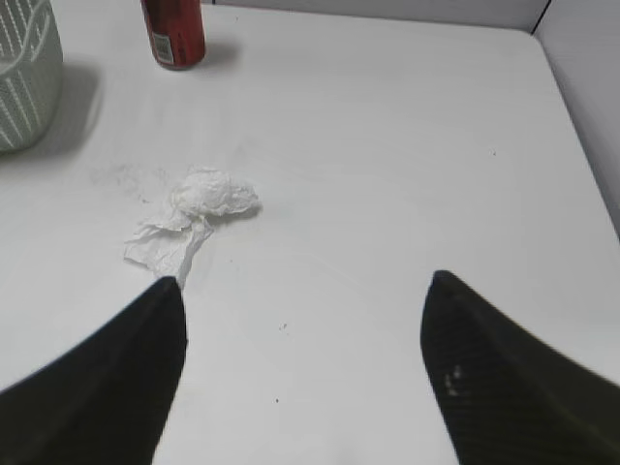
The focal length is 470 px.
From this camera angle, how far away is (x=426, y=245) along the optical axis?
1.266 ft

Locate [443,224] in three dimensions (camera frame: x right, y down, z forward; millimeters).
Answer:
(110, 8, 399)

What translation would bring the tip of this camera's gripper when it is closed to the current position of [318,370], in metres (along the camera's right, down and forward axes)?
(0.005, 0.080, 0.202)

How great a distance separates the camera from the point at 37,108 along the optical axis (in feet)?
1.26

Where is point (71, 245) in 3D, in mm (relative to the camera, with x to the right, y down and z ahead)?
(-183, 23, 363)

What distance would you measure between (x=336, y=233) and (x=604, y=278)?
21.5 cm

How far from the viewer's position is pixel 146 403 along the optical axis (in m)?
0.10

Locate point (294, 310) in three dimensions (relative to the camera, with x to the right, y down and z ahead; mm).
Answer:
(-12, 70, 346)

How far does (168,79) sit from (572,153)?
15.71 inches

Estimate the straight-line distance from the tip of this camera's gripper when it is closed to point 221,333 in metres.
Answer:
0.23

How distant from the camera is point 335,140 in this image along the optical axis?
0.45 meters

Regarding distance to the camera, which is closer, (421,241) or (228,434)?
(228,434)

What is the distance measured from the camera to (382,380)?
0.32 m

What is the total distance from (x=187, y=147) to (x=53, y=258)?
0.463ft

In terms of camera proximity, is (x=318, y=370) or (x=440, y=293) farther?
(x=318, y=370)

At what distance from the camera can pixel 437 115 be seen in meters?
0.48

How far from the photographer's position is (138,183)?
0.40 meters

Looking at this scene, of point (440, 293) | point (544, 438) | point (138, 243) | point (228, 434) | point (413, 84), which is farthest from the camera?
point (413, 84)

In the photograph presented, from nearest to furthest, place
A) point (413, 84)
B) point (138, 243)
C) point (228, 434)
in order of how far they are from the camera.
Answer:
point (228, 434) < point (138, 243) < point (413, 84)

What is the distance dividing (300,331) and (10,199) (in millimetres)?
256

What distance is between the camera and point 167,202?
375 mm

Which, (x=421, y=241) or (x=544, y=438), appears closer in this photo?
(x=544, y=438)

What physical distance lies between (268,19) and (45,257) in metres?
0.35

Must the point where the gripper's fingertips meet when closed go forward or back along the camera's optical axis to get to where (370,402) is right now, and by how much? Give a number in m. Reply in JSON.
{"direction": "forward", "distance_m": 0.192}

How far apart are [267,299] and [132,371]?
0.26 m

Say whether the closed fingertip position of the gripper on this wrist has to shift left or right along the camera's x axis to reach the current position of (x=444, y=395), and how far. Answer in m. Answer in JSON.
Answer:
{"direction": "right", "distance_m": 0.031}

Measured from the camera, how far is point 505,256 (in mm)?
385
